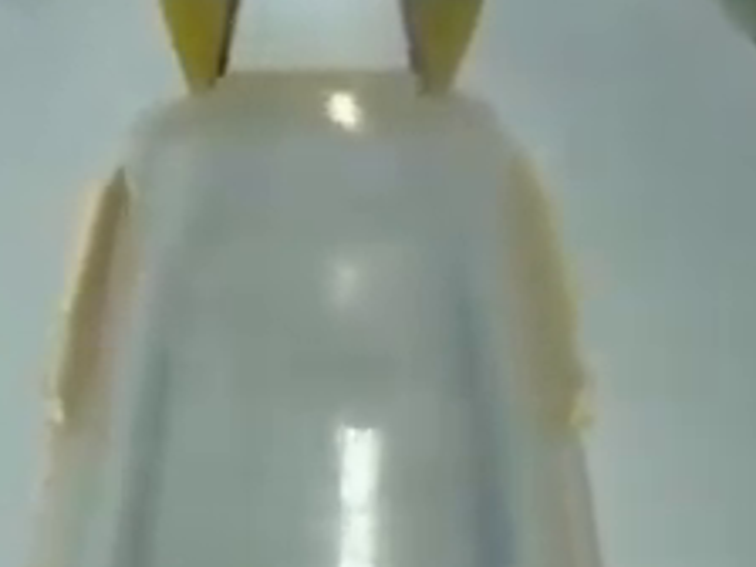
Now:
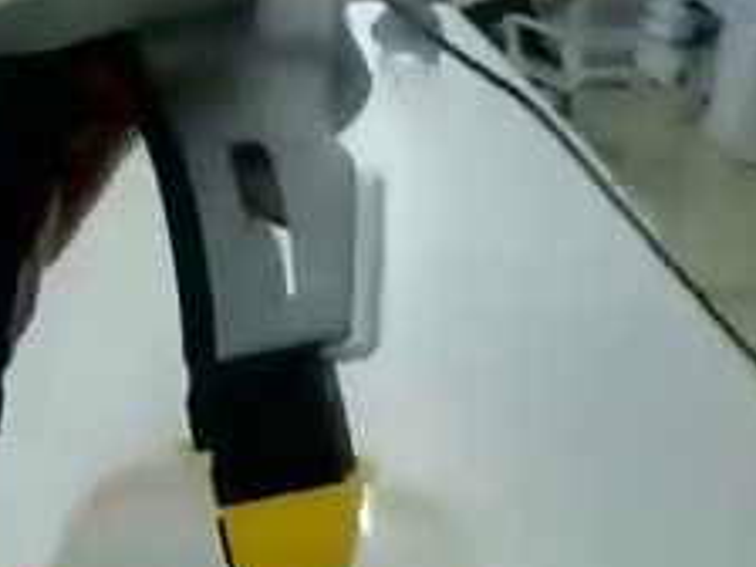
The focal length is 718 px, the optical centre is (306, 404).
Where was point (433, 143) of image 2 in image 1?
out of view
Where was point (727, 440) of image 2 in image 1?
out of view
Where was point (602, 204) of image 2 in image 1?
out of view
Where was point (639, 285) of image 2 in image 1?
out of view
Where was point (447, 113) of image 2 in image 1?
out of view
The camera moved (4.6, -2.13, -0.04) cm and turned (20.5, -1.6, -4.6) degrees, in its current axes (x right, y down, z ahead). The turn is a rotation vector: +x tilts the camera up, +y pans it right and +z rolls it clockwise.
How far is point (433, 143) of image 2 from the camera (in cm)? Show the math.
In image 1: out of view, so can't triangulate
Estimated depth ≈ 64.9 cm
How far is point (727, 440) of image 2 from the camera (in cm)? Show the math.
In image 1: out of view, so can't triangulate
Estimated depth ≈ 31.2 cm
